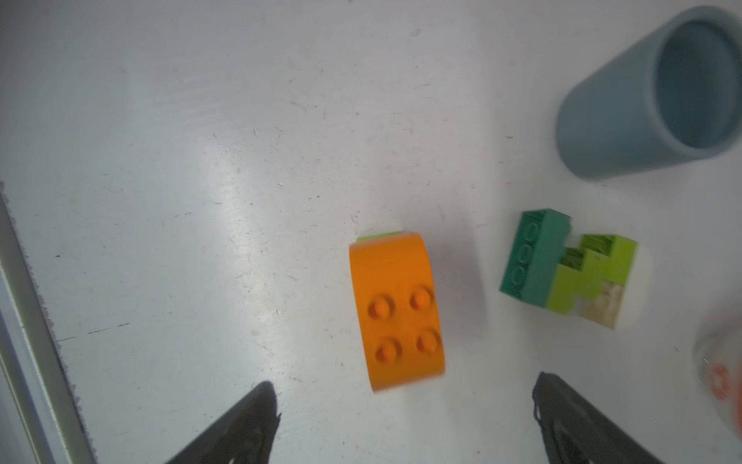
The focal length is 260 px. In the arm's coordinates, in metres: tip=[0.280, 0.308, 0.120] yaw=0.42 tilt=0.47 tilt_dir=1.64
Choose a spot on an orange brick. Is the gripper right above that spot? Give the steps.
Orange brick: at (397, 309)
Spot straight below the gripper: (396, 377)
Error right in the image ≈ 0.001 m
Error up in the image ≈ 0.026 m
Image right, in the arm's axes = (cos(yaw), sin(yaw)) = (cos(0.42), sin(0.42)) = (0.913, 0.408)
Image up, in the arm's axes = (-sin(yaw), cos(yaw)) = (-0.408, 0.913)
Move = error right × image right + error up × image up = 0.001 × (0.913, 0.408) + 0.026 × (-0.408, 0.913) = (-0.010, 0.024) m
Target = tip + move = (0.280, 0.308) + (-0.010, 0.024) = (0.270, 0.332) m
Length of the move = √((-0.010)² + 0.024²) = 0.026 m
Lined up (within 0.02 m)? 0.026 ≥ 0.02, so no
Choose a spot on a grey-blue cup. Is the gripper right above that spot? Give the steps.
Grey-blue cup: at (650, 93)
Spot straight below the gripper: (396, 377)
Error right in the image ≈ 0.131 m
Error up in the image ≈ 0.122 m
Image right, in the arm's axes = (cos(yaw), sin(yaw)) = (cos(0.42), sin(0.42)) = (0.913, 0.408)
Image up, in the arm's axes = (-sin(yaw), cos(yaw)) = (-0.408, 0.913)
Move = error right × image right + error up × image up = 0.131 × (0.913, 0.408) + 0.122 × (-0.408, 0.913) = (0.070, 0.165) m
Target = tip + move = (0.280, 0.308) + (0.070, 0.165) = (0.350, 0.473) m
Length of the move = √(0.070² + 0.165²) = 0.179 m
Lined up (within 0.02 m)? 0.179 ≥ 0.02, so no
